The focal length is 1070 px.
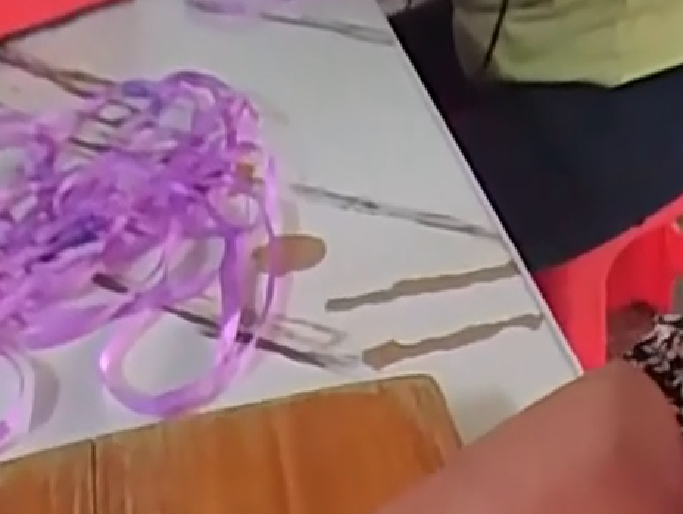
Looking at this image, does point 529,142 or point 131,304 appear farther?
point 529,142

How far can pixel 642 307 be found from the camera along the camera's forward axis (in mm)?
1622

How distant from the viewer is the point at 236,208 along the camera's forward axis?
25.76 inches

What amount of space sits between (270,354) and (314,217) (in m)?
0.141

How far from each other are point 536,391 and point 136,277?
0.794ft

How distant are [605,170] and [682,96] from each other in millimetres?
111

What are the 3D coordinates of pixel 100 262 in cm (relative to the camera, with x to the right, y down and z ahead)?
(-13.8, 0.4, 62.4)

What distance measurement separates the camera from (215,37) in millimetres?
974

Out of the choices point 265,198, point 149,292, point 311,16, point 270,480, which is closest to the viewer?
point 270,480

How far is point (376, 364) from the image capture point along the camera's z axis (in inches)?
20.62

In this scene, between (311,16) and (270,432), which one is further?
(311,16)

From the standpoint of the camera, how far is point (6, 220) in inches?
26.65

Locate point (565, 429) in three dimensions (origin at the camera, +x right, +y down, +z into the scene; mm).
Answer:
(74, 57, 348)

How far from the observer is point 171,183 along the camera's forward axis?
66.2cm

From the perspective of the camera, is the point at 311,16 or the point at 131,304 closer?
the point at 131,304

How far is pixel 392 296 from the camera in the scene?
1.864 feet

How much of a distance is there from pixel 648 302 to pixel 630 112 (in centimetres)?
62.7

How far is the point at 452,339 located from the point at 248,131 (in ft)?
0.814

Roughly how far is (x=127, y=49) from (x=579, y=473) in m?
0.741

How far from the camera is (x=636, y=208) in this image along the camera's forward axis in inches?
44.85

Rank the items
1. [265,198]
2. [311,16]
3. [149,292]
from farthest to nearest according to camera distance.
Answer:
[311,16] → [265,198] → [149,292]

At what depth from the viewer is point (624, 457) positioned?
0.337 m

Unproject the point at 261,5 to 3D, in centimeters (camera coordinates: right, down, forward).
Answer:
(-6.9, -21.8, 96.2)
